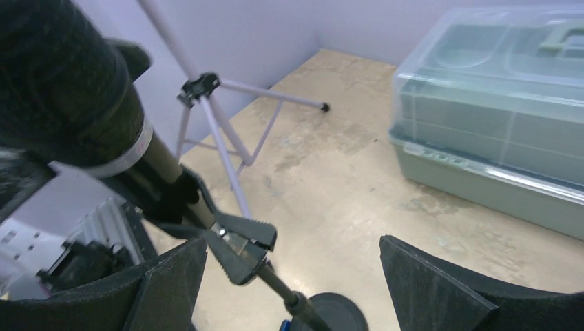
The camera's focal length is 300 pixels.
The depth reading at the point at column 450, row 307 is 0.081 m.
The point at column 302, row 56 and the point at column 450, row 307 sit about 0.932 m from each other.
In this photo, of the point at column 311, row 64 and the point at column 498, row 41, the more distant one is the point at column 311, row 64.
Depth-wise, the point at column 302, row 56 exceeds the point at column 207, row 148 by 0.151 m.
